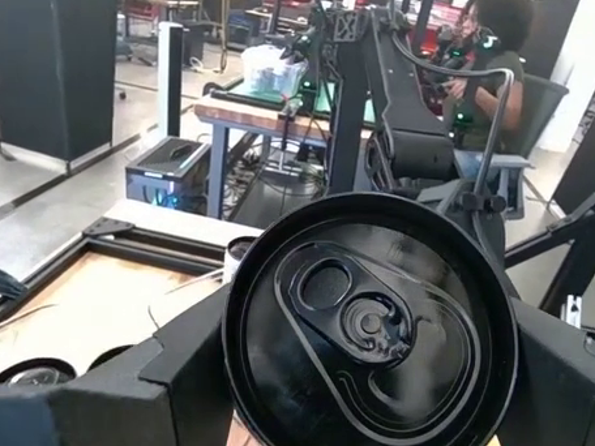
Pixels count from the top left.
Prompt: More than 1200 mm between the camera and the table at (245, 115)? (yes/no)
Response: yes

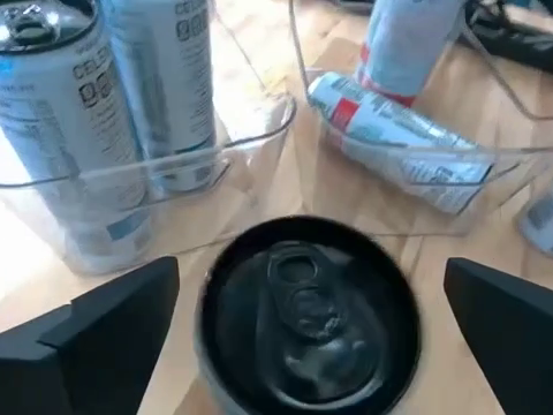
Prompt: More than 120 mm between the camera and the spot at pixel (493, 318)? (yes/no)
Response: no

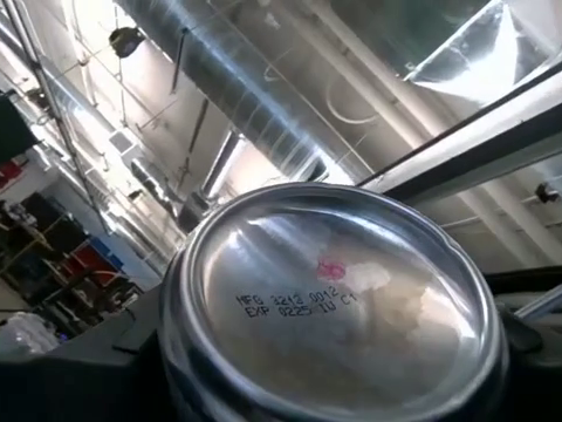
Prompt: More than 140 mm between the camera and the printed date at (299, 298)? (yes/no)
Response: no

